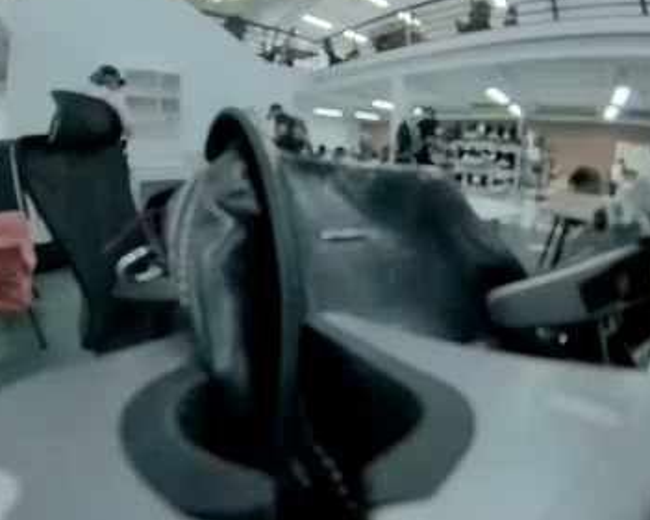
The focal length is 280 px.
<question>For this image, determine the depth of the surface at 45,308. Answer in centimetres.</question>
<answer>roughly 133.8 cm</answer>
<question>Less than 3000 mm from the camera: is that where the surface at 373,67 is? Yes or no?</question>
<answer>no</answer>
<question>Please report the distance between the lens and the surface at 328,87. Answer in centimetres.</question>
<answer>roughly 555.7 cm</answer>
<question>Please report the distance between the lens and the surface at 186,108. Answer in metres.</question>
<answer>roughly 2.831 m</answer>
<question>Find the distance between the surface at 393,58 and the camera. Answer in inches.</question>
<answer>roughly 165.7 in</answer>
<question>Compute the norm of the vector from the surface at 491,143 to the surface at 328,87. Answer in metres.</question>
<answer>roughly 3.707 m</answer>
